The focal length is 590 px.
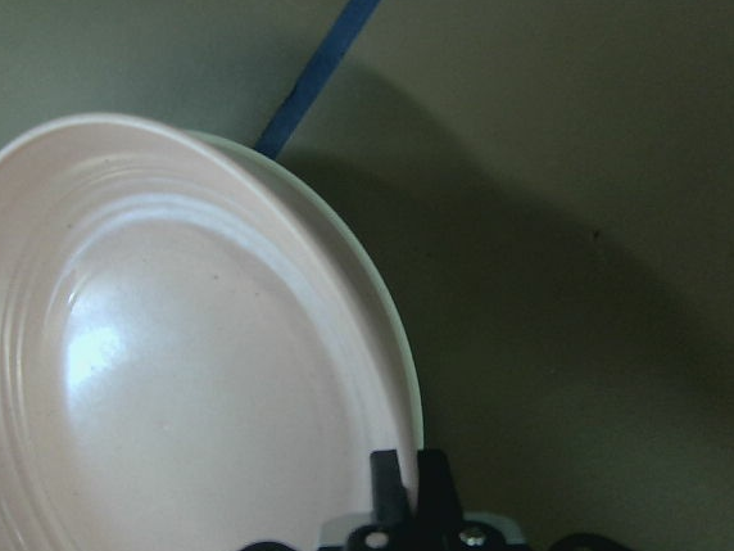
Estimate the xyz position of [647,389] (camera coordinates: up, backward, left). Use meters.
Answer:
(-0.035, -0.181, -0.085)

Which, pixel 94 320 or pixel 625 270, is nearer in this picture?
pixel 625 270

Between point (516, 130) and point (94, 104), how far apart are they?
172 millimetres

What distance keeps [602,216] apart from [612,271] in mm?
17

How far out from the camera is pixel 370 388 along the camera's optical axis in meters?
0.18

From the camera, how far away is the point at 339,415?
0.642 feet

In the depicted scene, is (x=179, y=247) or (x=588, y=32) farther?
(x=179, y=247)

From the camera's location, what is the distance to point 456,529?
0.382 ft

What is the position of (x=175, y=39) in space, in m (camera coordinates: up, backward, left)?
(0.091, -0.229, 0.074)

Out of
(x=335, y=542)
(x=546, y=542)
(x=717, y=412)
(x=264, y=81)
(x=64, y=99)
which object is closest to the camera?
(x=335, y=542)

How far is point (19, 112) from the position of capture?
26.1 centimetres

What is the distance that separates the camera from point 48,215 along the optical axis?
218 millimetres

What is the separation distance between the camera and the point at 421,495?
0.14 meters

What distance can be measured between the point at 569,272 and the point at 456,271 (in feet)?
0.12

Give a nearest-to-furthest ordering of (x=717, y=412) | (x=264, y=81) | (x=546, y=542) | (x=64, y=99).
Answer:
(x=717, y=412), (x=546, y=542), (x=264, y=81), (x=64, y=99)

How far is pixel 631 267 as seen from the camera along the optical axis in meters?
0.18

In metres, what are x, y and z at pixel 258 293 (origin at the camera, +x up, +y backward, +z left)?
(-0.006, -0.205, 0.037)

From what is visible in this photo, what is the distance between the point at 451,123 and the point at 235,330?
4.03 inches

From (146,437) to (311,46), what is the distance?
0.16 m

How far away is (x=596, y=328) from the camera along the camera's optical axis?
185mm

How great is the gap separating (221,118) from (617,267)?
0.491 ft

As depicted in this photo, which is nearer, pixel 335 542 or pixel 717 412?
pixel 335 542

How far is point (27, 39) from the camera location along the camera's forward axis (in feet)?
0.84
